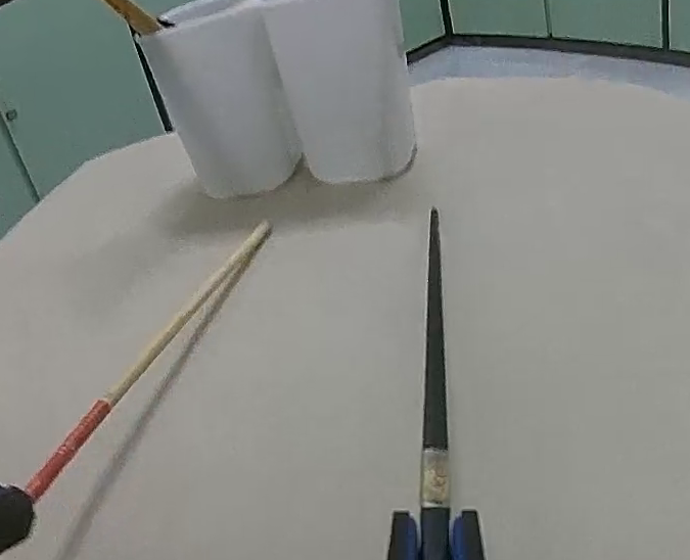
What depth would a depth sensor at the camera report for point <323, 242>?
About 0.331 meters
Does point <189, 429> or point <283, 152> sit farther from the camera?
Point <283, 152>
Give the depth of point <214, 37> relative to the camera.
About 0.331 meters
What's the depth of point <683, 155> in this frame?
About 0.330 meters
